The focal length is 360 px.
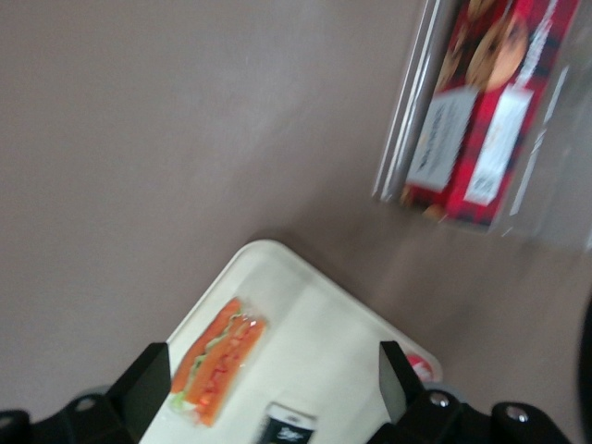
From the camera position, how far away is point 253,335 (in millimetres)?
345

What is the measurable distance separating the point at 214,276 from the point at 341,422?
223mm

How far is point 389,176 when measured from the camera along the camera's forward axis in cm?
34.8

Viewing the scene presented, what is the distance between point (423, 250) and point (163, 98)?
0.29 meters

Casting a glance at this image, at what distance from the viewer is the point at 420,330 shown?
38.6 cm

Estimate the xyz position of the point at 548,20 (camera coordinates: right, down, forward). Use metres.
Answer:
(0.155, -0.126, 0.221)

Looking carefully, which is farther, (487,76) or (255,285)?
(255,285)

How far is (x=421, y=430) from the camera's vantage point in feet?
0.27

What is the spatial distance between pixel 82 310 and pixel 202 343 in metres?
0.14

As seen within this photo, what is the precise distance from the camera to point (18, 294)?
0.35 meters

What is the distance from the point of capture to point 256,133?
334mm

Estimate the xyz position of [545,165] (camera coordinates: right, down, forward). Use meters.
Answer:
(0.224, -0.052, 0.322)

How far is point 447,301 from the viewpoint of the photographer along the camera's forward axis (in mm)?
380

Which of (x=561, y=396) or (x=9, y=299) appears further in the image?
(x=561, y=396)

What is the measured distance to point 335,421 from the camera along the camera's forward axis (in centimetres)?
40.1

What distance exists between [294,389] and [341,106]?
11.84 inches

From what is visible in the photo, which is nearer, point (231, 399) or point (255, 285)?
point (255, 285)

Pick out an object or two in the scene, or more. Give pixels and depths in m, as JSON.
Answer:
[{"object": "tray", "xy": [324, 324], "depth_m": 0.375}, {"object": "sandwich", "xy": [218, 358], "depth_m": 0.312}]
